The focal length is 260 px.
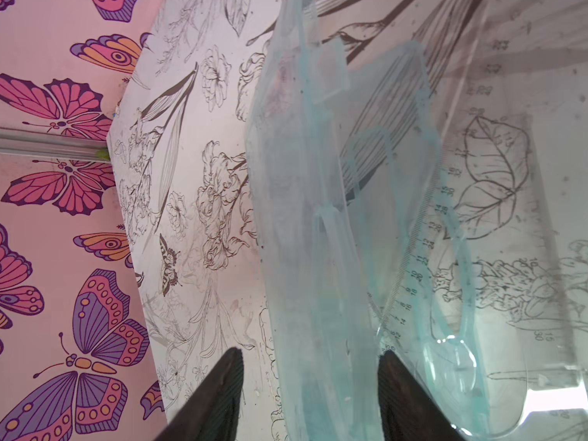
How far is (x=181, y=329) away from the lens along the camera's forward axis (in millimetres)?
392

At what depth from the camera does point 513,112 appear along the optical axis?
0.126 meters

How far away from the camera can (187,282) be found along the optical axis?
0.370 metres

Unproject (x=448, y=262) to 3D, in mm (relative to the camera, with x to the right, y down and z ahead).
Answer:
(93, 24, 151)

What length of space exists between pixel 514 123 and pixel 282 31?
19.2 centimetres

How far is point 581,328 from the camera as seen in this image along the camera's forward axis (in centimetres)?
11.5

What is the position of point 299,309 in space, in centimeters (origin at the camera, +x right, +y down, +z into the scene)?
(0.6, 7.5, 23.4)

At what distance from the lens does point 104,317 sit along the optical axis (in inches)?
20.58

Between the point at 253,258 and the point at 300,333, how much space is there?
0.085m

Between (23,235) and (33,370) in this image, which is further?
(23,235)

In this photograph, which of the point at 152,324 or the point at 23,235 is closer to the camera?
the point at 152,324

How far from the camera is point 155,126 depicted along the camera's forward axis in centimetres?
40.4

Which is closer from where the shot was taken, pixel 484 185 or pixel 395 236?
pixel 484 185

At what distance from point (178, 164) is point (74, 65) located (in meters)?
0.279

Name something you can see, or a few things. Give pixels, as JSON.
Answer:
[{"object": "teal case", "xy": [305, 230]}]

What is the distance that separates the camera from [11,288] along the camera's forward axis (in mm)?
460

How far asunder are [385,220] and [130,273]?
23.02 inches

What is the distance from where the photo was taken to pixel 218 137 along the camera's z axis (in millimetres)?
299
